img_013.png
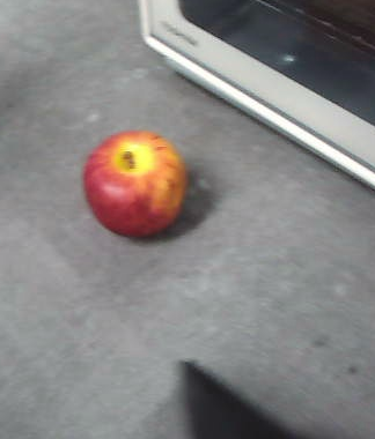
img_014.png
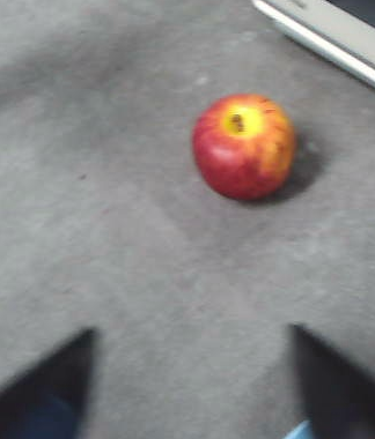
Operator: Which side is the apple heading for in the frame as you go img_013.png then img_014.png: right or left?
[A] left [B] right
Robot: B
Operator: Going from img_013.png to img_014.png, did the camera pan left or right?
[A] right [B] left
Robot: B
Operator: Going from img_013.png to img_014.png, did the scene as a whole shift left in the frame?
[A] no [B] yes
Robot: A
